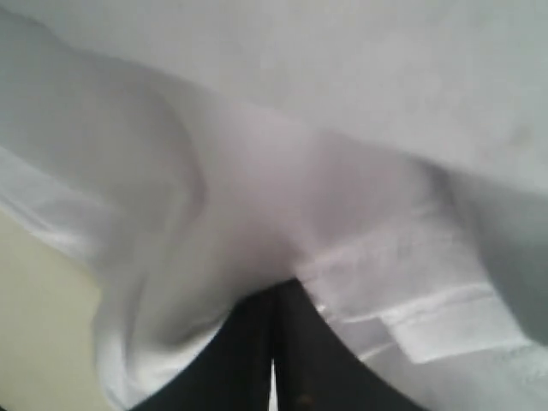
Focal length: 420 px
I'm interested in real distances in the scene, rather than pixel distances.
The distance from the spot at pixel 319,359 to the spot at pixel 235,391 is 0.018 m.
The distance from the spot at pixel 227,390 to the spot at pixel 306,357 is 0.017 m.
The distance from the spot at pixel 261,380 to the spot at pixel 255,294 is 0.033 m.
Of the spot at pixel 306,357 and the spot at pixel 255,294, the camera is farther from the spot at pixel 255,294.
